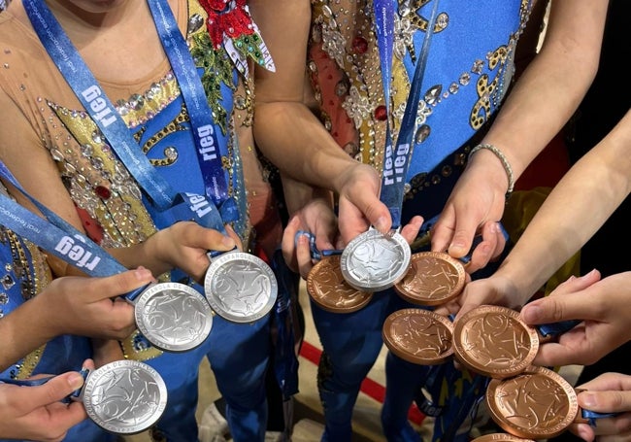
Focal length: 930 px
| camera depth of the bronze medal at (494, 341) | 763mm. |
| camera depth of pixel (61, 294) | 745mm. |
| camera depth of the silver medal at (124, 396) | 755mm. |
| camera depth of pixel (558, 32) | 883mm. |
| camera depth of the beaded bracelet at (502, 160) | 863mm. |
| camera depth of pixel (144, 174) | 778mm. |
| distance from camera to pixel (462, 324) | 777mm. |
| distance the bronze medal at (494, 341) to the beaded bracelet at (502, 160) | 187mm. |
